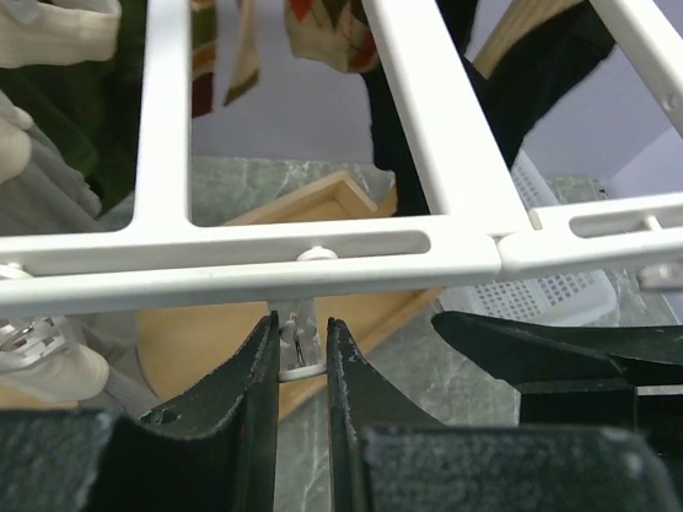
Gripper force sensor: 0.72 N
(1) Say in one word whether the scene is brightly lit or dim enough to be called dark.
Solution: Bright
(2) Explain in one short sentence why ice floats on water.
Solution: Ice floats because it is less dense than liquid water.
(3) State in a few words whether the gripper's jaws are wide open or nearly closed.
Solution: Nearly closed
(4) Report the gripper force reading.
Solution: 0.72 N
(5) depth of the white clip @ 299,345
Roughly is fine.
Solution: I'd say 143 millimeters.
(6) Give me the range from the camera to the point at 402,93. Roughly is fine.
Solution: The depth is 160 millimeters.
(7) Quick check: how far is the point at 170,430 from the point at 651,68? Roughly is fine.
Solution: Estimated: 202 millimeters.
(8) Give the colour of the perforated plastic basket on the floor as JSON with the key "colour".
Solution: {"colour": "white"}
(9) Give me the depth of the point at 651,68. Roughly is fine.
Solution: Close to 181 millimeters.
